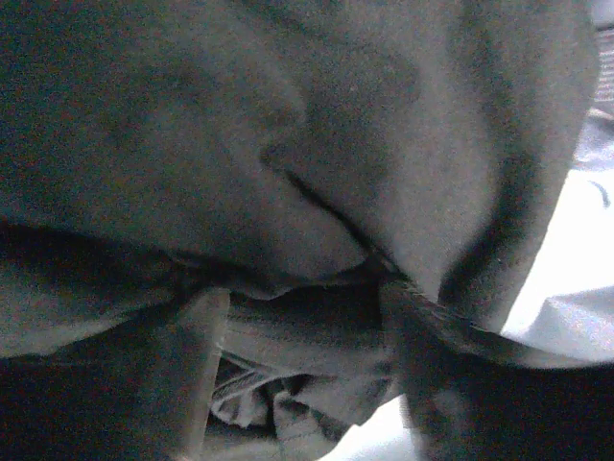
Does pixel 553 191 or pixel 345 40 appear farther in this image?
pixel 553 191

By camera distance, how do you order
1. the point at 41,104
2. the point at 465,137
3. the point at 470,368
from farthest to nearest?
the point at 465,137
the point at 41,104
the point at 470,368

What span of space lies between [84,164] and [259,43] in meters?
0.068

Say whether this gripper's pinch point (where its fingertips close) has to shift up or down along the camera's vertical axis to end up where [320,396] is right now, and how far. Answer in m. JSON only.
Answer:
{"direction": "down", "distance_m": 0.053}

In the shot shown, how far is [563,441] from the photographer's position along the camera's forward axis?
0.049 m

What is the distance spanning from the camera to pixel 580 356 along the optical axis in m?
0.209

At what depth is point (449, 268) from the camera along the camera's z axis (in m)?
0.147

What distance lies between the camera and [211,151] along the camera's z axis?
122 mm

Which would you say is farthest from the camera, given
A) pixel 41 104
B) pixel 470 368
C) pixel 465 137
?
pixel 465 137

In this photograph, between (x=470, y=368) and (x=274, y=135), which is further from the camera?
(x=274, y=135)

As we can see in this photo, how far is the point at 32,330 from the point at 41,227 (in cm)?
3.6

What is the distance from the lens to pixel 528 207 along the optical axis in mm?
150

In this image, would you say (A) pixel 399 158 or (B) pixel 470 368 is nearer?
(B) pixel 470 368

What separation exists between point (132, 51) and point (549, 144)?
0.504 feet

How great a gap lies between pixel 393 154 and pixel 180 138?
73 millimetres

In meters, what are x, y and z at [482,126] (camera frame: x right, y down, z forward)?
(0.068, -0.042, 0.146)

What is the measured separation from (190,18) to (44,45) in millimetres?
43

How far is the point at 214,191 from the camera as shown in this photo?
0.410 ft

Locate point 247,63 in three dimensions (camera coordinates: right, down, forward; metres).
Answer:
(-0.020, -0.055, 0.119)

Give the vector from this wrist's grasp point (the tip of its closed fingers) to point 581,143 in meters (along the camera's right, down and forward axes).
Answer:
(0.114, -0.056, 0.003)

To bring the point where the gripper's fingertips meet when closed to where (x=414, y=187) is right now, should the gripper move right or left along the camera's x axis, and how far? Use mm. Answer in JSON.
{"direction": "right", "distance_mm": 41}

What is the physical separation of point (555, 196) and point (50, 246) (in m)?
0.192

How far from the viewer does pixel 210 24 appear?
11.4 centimetres

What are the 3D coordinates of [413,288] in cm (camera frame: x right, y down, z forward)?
(3.5, 1.8, 12.5)

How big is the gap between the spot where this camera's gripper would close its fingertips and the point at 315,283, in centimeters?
1.0

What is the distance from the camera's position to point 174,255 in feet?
0.417

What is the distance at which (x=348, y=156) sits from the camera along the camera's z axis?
0.132 m
